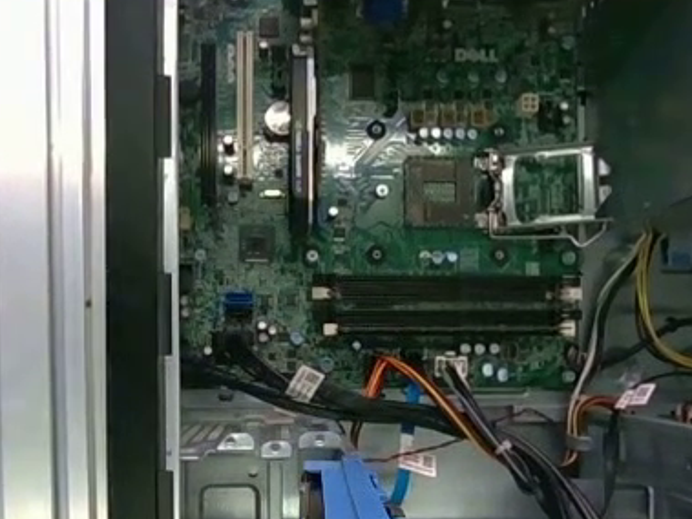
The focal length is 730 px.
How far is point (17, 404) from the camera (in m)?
0.443
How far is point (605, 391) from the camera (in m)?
0.449
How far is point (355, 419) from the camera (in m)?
0.378
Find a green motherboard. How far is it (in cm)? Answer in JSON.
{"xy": [344, 238], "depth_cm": 43.3}
